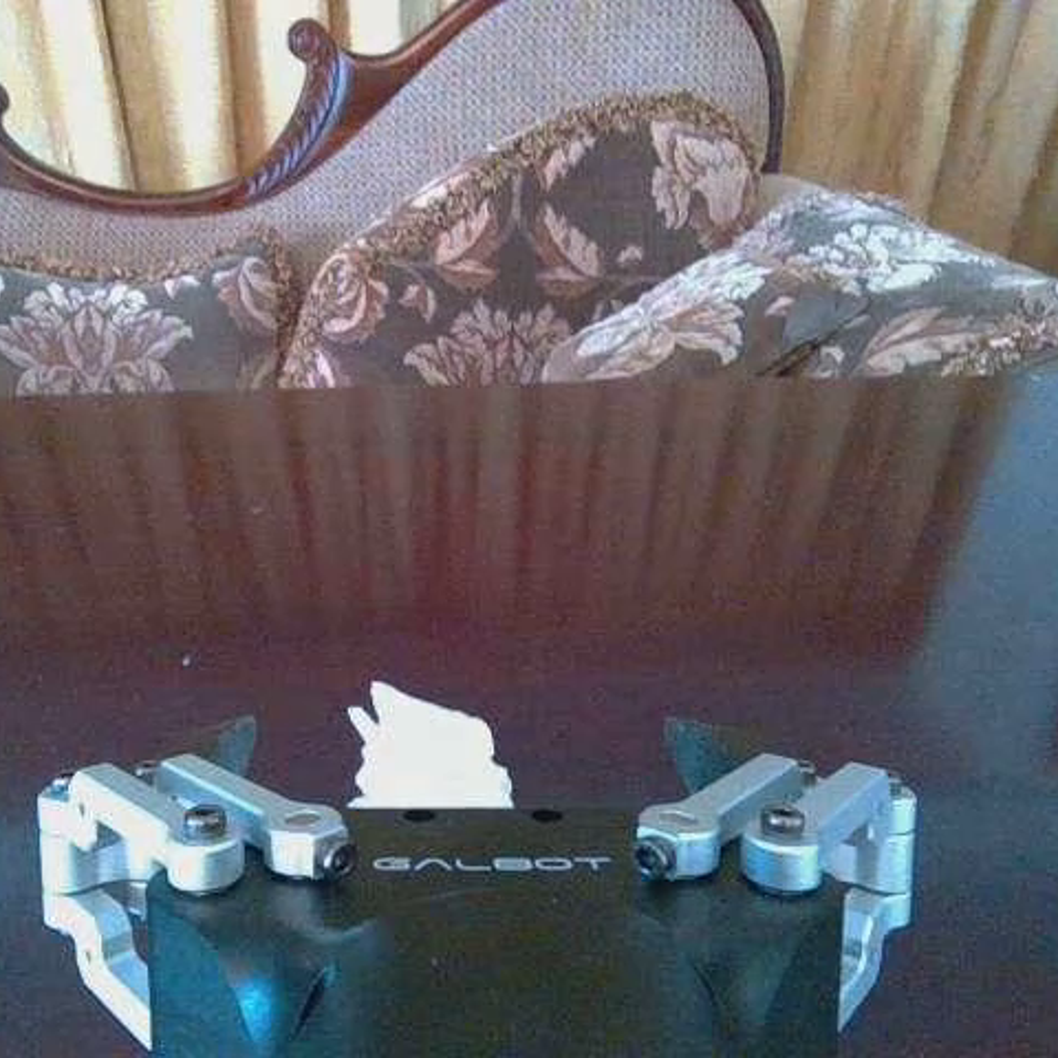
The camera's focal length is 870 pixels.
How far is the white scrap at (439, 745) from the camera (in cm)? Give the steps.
Real size ≈ 3.8 cm
Endpoints: (362, 745), (494, 745)
Apparent size = 494 − 362 = 132 px
Distance from the camera = focal length × real size / apparent size = 870 × 3.8 / 132 = 25.0 cm
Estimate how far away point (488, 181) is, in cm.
128.9
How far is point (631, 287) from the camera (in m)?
1.30
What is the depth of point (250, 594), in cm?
31.4
